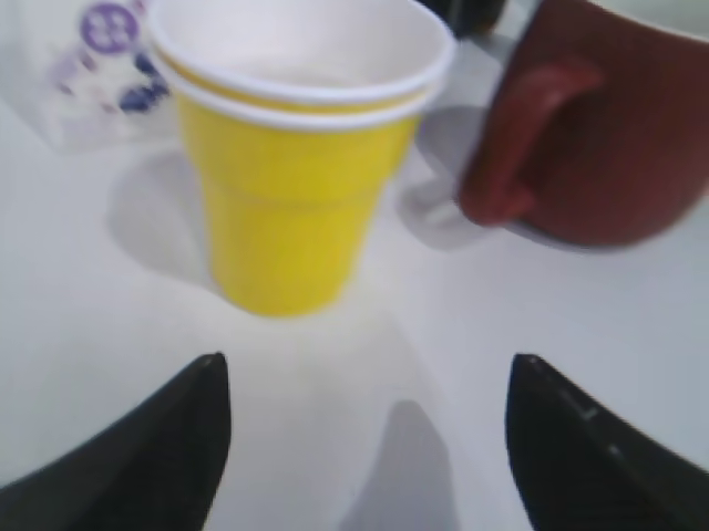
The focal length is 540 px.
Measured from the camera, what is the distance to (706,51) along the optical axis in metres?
0.15

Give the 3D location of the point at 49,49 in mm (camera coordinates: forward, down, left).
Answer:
(186, -67, 103)

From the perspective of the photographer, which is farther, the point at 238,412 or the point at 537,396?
the point at 238,412

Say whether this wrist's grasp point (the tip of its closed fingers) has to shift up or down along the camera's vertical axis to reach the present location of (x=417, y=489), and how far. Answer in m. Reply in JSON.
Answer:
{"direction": "down", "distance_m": 0.028}

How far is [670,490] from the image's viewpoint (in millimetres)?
69

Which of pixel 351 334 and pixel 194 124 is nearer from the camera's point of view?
pixel 194 124

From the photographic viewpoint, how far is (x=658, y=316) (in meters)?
0.19

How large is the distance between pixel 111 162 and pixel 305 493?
14.5cm

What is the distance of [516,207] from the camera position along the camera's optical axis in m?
0.20

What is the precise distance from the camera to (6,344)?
0.15m

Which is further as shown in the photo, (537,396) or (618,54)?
(618,54)

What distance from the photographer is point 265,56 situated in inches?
6.10

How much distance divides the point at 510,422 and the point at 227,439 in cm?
6.1

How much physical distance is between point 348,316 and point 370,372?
0.02 m

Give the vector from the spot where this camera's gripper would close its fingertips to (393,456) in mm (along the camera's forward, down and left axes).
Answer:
(20, 22, -8)

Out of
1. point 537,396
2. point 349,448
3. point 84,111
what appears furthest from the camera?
point 84,111

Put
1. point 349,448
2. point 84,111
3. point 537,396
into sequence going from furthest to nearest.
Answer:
point 84,111
point 349,448
point 537,396

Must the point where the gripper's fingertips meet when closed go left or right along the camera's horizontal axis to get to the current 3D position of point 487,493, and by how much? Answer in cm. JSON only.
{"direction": "right", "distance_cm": 3.1}

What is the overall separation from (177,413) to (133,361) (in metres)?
0.07

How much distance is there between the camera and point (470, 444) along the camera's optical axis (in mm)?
146

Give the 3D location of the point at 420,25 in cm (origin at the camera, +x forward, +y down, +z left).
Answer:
(14.3, -5.8, -1.7)

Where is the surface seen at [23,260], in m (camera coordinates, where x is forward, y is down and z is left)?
(0.170, 0.004, 0.102)

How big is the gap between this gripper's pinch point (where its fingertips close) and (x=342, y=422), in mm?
30

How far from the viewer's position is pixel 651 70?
159 millimetres

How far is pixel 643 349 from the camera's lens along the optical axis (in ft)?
0.58

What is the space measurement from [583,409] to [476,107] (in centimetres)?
21.8
